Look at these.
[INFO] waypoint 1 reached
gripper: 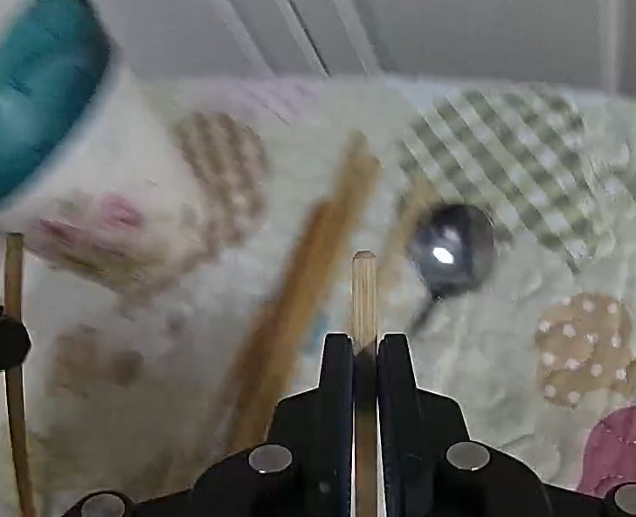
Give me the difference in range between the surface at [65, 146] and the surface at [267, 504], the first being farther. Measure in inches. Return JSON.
{"estimate_in": 5.2}

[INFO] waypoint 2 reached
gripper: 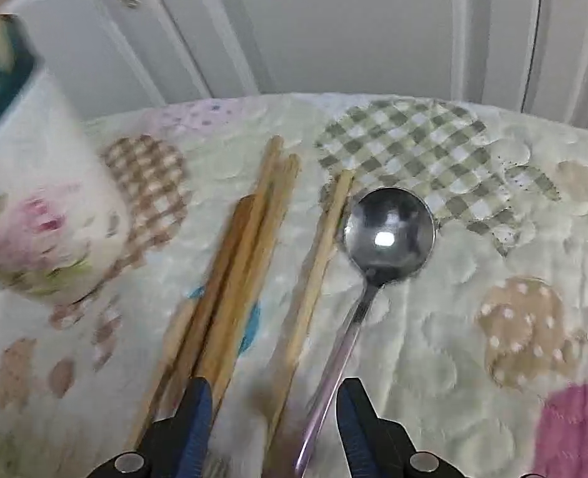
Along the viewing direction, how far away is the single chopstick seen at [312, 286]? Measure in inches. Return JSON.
{"estimate_in": 6.7}

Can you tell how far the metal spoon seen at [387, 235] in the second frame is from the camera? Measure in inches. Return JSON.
{"estimate_in": 6.1}

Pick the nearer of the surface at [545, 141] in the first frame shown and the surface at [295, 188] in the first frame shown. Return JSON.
{"estimate": "surface at [545, 141] in the first frame shown"}

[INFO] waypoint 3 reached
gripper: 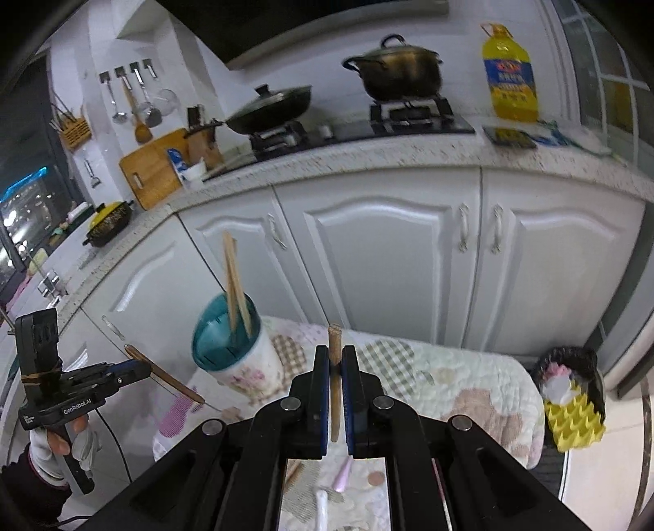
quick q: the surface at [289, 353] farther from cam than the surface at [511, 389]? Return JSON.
{"estimate": true}

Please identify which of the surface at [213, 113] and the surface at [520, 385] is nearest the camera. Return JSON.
{"estimate": "surface at [520, 385]"}

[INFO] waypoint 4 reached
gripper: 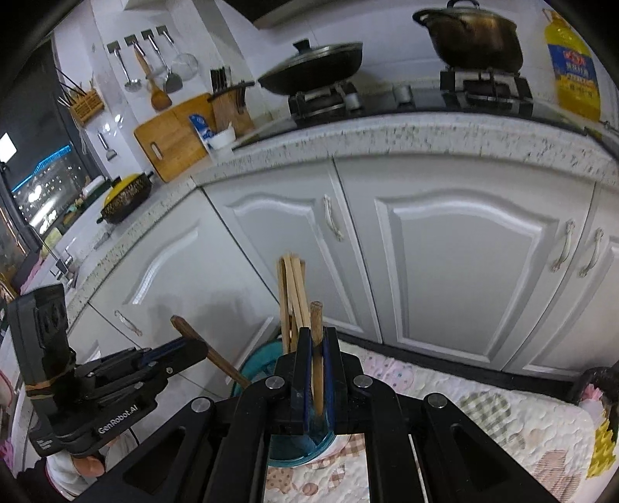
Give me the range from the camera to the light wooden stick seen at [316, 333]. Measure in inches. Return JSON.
{"estimate_in": 4.6}

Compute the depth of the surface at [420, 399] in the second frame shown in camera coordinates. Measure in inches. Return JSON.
{"estimate_in": 5.3}

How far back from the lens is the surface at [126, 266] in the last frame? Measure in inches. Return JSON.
{"estimate_in": 18.9}

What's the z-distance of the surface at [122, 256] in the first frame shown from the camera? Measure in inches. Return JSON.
{"estimate_in": 10.5}

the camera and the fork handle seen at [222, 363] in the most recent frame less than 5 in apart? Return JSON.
{"estimate": false}

